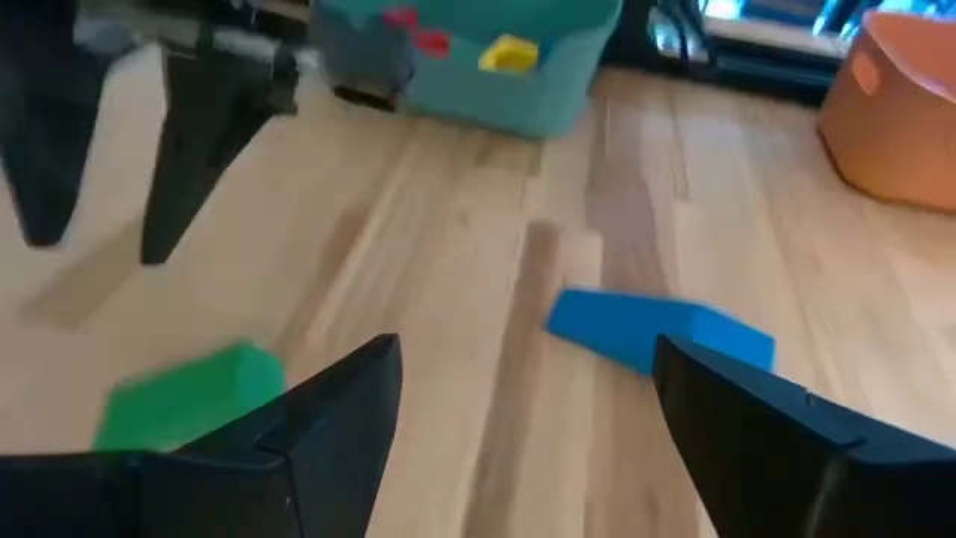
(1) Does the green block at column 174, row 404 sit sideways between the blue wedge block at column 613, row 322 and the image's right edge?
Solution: No.
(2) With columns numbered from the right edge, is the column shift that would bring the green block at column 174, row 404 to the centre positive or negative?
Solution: Negative.
